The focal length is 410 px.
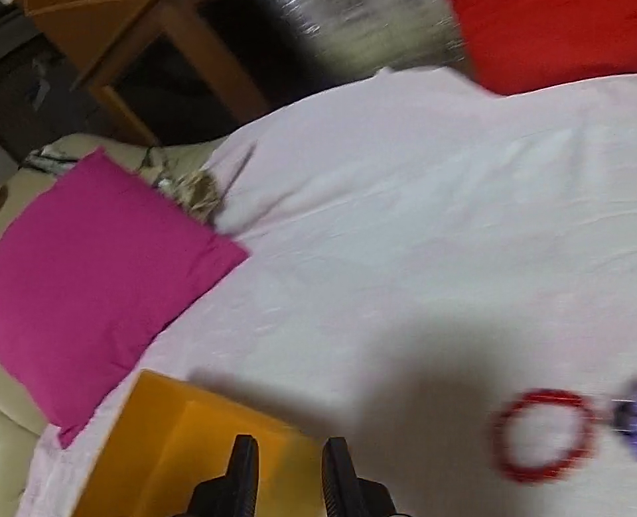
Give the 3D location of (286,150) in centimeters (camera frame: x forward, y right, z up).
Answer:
(61.7, -4.7, 16.9)

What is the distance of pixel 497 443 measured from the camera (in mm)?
200

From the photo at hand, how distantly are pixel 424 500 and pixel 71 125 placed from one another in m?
4.76

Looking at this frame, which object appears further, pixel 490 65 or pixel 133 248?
pixel 490 65

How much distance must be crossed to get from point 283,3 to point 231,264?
71.5cm

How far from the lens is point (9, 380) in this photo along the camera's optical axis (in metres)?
0.51

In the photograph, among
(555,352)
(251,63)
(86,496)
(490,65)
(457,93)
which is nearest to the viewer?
(555,352)

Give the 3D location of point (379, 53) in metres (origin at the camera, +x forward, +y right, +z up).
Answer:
(0.909, 0.154, 0.511)

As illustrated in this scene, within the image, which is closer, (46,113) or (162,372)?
(162,372)

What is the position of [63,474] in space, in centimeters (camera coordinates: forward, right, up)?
(41.8, -35.0, -28.2)

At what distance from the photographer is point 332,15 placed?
2.832ft

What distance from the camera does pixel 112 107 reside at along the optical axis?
3.174ft

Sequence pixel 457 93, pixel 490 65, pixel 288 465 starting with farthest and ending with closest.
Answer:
pixel 490 65 > pixel 457 93 > pixel 288 465

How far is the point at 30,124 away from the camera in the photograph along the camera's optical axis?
3546mm

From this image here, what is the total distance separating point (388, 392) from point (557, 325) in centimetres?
12.7

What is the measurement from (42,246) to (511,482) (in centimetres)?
64.4

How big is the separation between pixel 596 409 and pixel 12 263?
71.6 cm

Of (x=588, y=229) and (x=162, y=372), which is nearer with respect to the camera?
(x=588, y=229)

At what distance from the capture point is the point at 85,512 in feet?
0.87

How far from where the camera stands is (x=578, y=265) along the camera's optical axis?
256mm

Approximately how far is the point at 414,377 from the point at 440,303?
66 millimetres

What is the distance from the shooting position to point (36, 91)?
3535 millimetres

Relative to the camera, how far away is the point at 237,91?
0.88 meters
